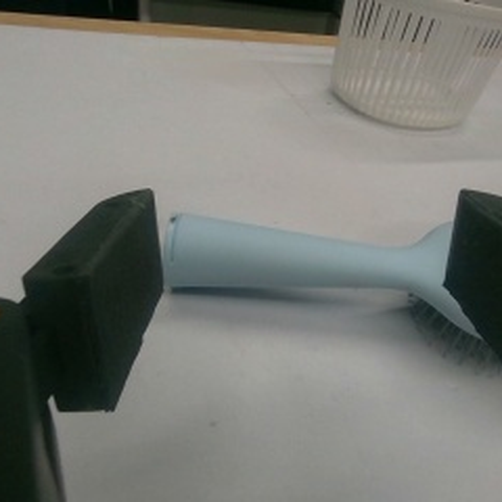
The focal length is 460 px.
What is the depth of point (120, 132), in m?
0.270
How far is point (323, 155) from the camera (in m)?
0.303
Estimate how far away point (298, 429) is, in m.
0.156
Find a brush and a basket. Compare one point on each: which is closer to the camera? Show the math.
Brush: pixel (222, 254), depth ≈ 17.7 cm
Basket: pixel (421, 47), depth ≈ 31.6 cm
Depths: 17.7 < 31.6
Closer to the camera: brush
